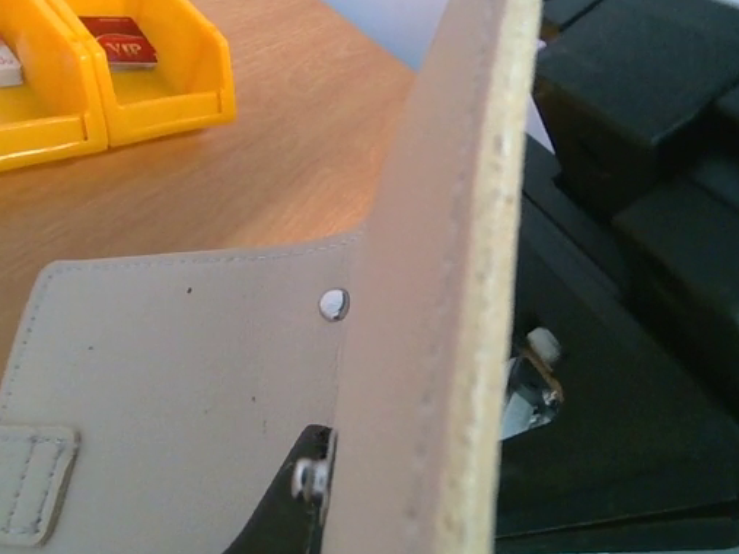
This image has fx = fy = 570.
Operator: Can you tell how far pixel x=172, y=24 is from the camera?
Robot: Roughly 47.8 cm.
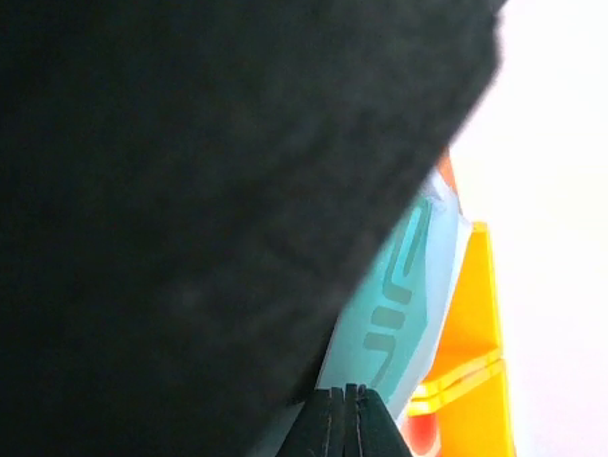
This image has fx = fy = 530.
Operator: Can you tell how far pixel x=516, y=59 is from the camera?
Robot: Roughly 54.7 cm.
